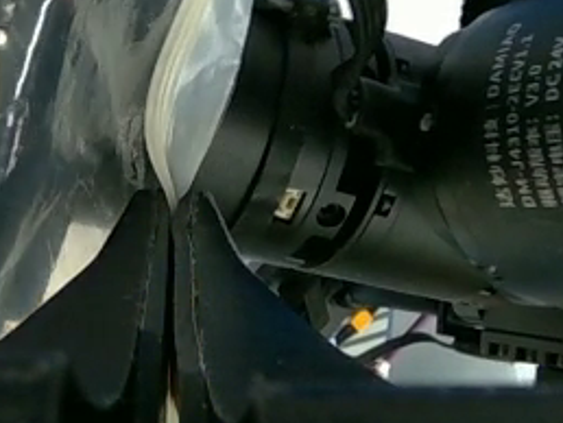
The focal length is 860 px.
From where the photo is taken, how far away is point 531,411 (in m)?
0.036

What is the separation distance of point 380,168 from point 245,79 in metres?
0.032

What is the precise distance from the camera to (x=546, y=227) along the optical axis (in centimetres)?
13.6

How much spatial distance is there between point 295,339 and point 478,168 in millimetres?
70

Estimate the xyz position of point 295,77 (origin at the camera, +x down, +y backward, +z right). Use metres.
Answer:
(-0.025, -0.161, 0.002)

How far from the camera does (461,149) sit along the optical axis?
0.150m

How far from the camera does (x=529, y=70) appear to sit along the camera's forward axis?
133 mm

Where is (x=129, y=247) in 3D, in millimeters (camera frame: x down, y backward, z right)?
(5, -114, -20)

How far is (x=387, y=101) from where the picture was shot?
163 millimetres

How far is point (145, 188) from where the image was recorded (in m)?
0.143

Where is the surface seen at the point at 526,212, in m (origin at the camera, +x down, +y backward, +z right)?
(0.000, -0.138, 0.037)

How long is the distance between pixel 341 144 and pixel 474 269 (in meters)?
0.038

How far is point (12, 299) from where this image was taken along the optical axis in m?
0.147

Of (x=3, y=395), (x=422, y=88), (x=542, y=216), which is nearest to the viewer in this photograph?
(x=3, y=395)

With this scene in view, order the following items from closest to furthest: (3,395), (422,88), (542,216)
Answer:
(3,395) → (542,216) → (422,88)

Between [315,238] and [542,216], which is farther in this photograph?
[315,238]

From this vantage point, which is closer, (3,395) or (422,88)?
(3,395)

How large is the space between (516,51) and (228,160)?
5.4cm

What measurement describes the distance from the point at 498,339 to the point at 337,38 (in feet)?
0.306

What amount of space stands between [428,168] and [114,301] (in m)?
0.085

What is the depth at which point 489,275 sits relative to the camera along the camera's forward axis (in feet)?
0.537

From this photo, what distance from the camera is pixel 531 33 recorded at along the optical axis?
13.6 centimetres
